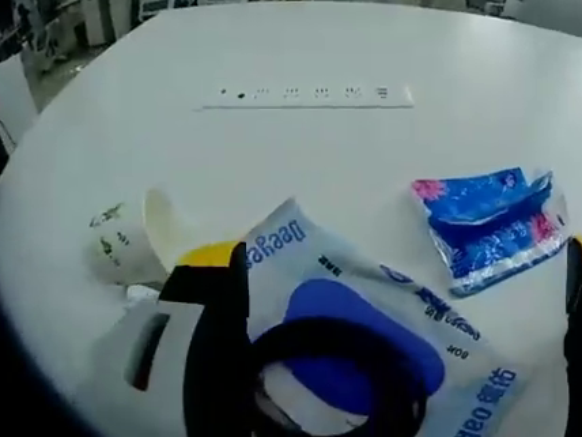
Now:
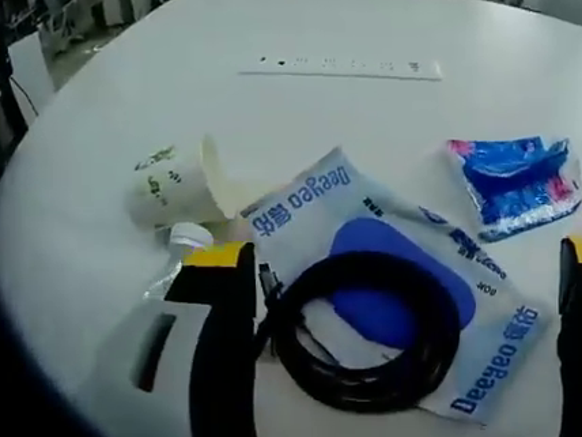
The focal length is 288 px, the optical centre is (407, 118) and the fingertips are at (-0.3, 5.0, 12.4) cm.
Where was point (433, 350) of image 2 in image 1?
[396, 421]
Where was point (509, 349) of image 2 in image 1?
[483, 412]
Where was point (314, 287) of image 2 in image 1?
[270, 353]
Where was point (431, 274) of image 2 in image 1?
[393, 341]
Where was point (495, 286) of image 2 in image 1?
[467, 348]
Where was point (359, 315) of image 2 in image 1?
[319, 381]
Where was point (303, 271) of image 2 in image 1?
[259, 336]
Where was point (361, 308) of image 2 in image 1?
[320, 375]
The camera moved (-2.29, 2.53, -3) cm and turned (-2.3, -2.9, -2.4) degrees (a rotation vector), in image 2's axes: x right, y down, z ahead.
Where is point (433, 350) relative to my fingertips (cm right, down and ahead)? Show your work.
Same point in image 1: (396, 421)
Lens distortion: too large to triangulate
Estimated depth ≈ 13.0 cm
Right of the camera ≈ 1.6 cm
Down from the camera ≈ 13.9 cm
Offset = (right, down, depth) - fingertips = (1.6, 13.9, 13.0) - (-0.3, 5.0, 12.4) = (1.9, 8.9, 0.6) cm
Would the fingertips close on that exact spot? no
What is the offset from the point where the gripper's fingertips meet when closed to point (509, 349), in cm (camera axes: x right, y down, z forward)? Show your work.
Same point in image 1: (483, 412)
Lens distortion: too large to triangulate
Estimated depth ≈ 13.4 cm
Right of the camera ≈ 6.7 cm
Down from the camera ≈ 15.2 cm
Offset = (right, down, depth) - fingertips = (6.7, 15.2, 13.4) - (-0.3, 5.0, 12.4) = (7.0, 10.2, 1.0) cm
Would the fingertips close on that exact spot? no
